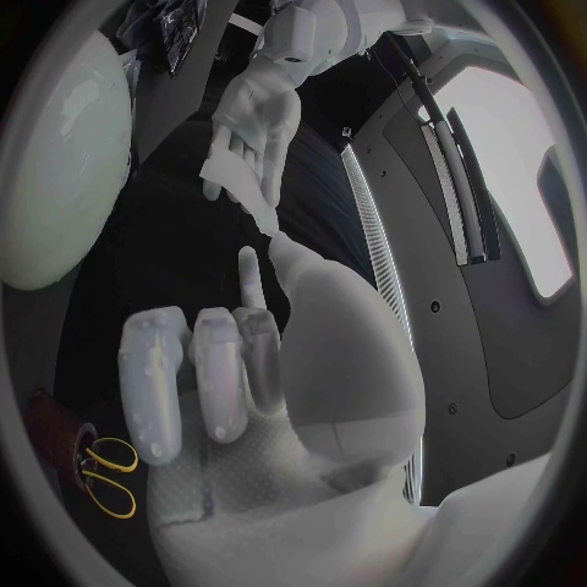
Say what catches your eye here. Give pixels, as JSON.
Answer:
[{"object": "mask", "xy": [232, 171]}]

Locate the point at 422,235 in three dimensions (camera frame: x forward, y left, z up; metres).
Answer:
(1.130, -1.159, 0.405)

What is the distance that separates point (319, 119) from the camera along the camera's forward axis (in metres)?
2.025

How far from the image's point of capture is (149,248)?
0.476 m

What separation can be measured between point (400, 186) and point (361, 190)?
1.900 ft

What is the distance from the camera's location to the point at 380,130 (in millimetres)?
1652

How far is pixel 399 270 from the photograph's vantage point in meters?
1.291

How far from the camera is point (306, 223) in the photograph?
112.2cm

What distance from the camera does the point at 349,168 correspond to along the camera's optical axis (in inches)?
85.14

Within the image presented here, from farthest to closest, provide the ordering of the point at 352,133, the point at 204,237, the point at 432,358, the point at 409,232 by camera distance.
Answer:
the point at 352,133
the point at 409,232
the point at 432,358
the point at 204,237

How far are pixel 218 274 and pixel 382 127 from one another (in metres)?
2.587

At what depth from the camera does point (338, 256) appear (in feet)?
4.039

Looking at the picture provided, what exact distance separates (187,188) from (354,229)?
1515 mm

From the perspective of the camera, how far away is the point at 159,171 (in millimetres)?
569

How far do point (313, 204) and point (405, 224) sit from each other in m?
0.905

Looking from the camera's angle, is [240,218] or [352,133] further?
[352,133]

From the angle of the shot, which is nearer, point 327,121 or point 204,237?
point 204,237

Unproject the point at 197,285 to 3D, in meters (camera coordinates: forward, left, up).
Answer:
(0.568, 0.350, 0.023)
